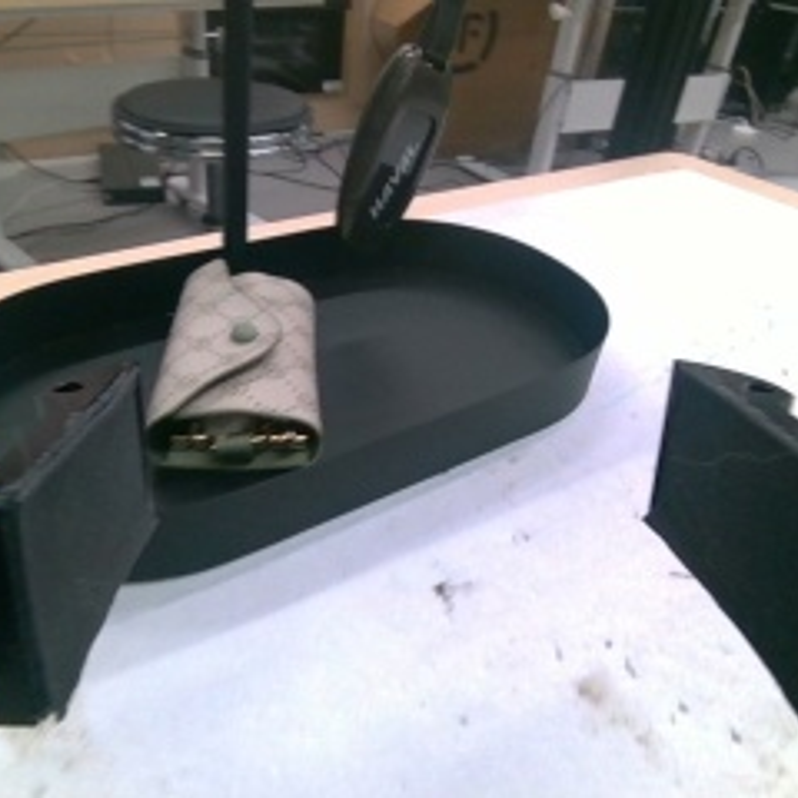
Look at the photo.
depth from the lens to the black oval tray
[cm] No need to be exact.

Approximately 37 centimetres

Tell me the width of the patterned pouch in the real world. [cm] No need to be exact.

Approximately 6 centimetres

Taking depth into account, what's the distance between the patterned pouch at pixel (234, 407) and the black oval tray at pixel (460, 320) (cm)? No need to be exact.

Approximately 16 centimetres

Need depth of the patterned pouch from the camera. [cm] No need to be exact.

Approximately 25 centimetres

